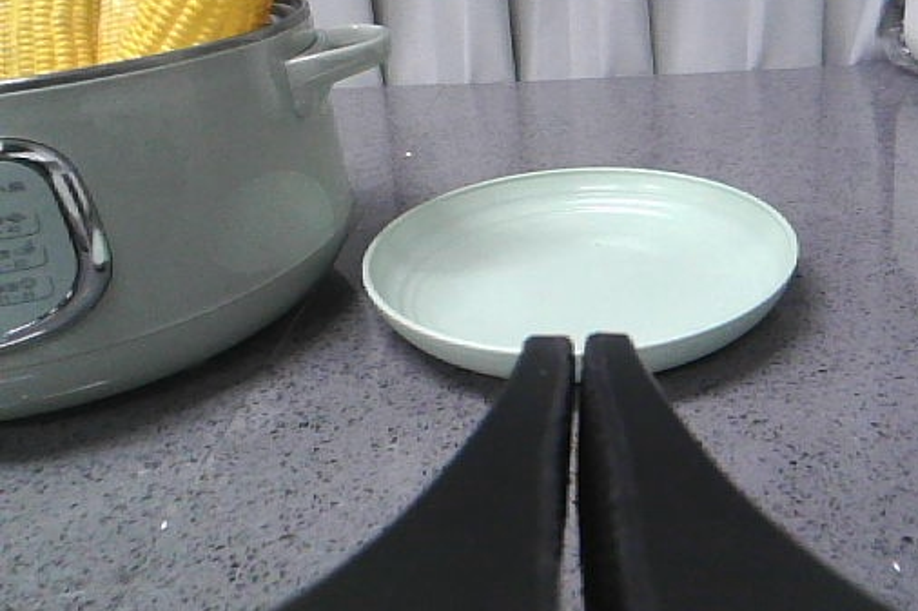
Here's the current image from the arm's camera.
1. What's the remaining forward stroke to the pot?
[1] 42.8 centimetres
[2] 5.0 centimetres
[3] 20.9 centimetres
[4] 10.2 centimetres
3
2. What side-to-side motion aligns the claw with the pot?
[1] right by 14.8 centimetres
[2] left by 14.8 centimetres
2
